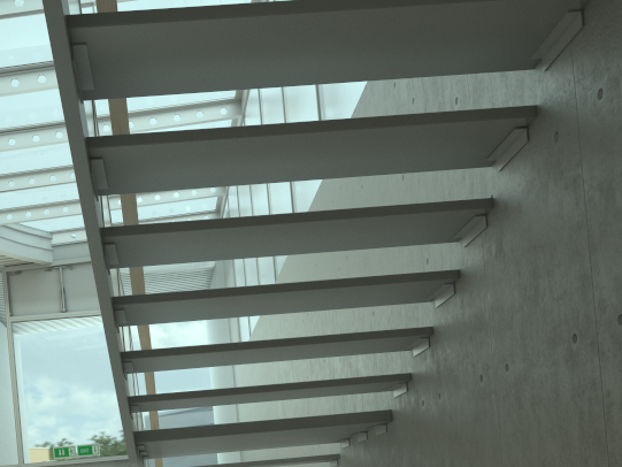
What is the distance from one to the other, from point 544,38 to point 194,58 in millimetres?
1100

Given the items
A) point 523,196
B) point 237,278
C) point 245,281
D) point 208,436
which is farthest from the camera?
point 237,278

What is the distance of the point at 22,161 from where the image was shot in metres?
14.0

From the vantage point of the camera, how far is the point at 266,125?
3.46 m

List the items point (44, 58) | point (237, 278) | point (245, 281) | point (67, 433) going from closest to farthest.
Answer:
1. point (44, 58)
2. point (245, 281)
3. point (237, 278)
4. point (67, 433)

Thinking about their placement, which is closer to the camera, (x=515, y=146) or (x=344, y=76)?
(x=344, y=76)

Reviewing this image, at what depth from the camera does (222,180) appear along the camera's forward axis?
3.82 m

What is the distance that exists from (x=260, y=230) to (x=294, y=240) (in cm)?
25

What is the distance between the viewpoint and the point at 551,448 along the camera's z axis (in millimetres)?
3439

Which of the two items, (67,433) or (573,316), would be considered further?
(67,433)

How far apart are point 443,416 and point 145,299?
1.55m

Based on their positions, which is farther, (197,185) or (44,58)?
(44,58)

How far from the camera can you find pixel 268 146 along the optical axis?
11.6 feet

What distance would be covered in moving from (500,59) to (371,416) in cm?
272

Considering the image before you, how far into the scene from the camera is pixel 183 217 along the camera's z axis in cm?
1812

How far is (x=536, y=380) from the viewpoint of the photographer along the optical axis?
11.7 feet

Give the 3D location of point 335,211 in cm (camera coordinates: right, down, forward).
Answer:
(9, -7, 393)

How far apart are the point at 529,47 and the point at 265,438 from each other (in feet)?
11.2

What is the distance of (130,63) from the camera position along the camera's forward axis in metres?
3.19

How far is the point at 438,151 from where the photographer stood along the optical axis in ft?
12.5

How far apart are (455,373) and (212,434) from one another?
1.69 metres

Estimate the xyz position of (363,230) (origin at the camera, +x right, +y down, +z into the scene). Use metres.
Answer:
(0.21, 0.00, 4.12)

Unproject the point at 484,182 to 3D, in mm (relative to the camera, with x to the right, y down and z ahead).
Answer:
(675, -178, 4125)
